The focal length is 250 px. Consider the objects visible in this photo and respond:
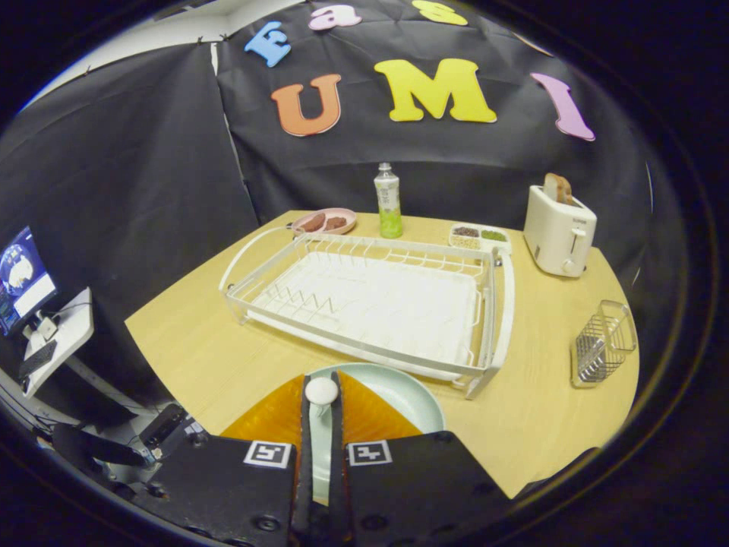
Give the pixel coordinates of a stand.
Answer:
(46, 327)

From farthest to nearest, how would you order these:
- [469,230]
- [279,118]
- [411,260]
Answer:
[279,118] > [469,230] > [411,260]

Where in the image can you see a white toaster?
(560, 228)

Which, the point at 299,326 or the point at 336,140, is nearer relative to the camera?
the point at 299,326

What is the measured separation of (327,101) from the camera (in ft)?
2.195

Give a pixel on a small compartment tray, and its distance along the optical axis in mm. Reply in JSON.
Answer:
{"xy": [480, 235], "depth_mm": 631}

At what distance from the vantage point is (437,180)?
2.428ft

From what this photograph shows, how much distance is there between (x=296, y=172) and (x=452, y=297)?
33.10 inches

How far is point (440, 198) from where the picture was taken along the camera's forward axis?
0.777m

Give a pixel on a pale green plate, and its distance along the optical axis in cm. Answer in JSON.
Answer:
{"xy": [409, 400], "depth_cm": 23.9}

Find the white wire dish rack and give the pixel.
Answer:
(362,247)

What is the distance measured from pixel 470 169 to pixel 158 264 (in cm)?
116.3

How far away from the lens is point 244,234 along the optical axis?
1.071 m

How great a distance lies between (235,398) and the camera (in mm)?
249

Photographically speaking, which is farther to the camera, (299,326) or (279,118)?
(279,118)

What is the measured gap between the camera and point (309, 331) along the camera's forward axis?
30.4 cm

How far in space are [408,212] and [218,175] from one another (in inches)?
31.68

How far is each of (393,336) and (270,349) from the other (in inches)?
7.25

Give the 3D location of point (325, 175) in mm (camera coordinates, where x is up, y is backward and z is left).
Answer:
(442, -885, 140)

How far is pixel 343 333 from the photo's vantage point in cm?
35.0

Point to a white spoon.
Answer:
[321, 391]

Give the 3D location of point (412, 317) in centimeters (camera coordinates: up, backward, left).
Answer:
(-7.9, -37.7, -7.8)

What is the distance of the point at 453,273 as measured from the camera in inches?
18.65
